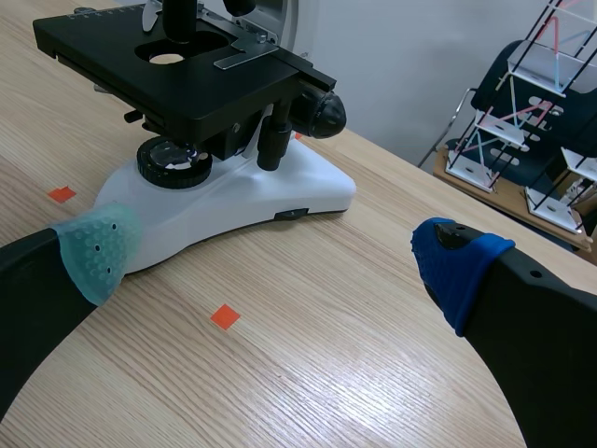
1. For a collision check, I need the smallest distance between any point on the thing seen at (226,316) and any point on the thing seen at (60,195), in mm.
195
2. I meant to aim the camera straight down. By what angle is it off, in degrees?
45
